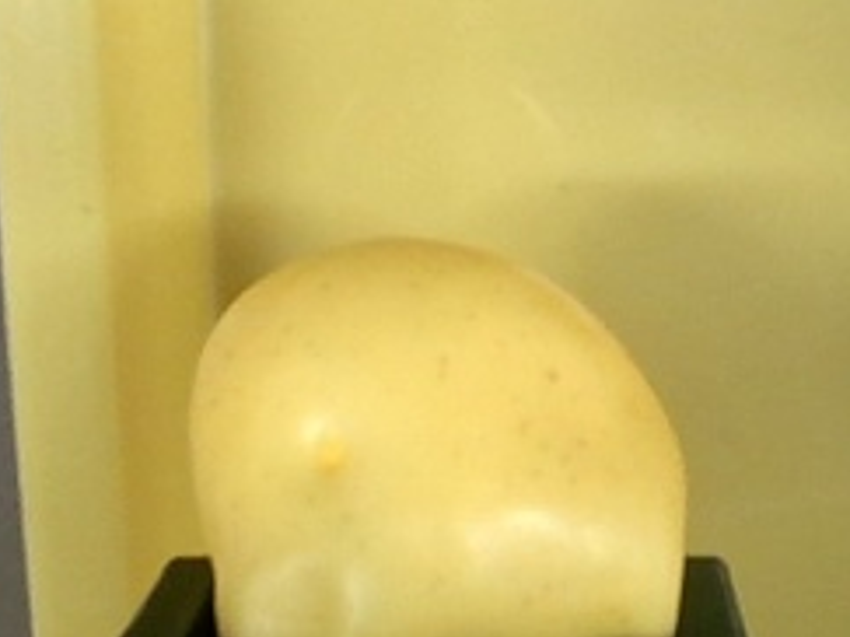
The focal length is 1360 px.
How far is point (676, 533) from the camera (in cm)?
14.1
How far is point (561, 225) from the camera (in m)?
0.217
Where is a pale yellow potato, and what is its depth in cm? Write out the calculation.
Pixel: (438, 474)
Opposite edges: (218, 619), (673, 619)
Size in the image = 673 − 218 = 455 px
Physical size ≈ 4.5 cm
Distance from the camera = focal length × physical size ÷ size in the image = 1360 × 4.5 ÷ 455 = 13.5 cm
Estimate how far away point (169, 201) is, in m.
0.210
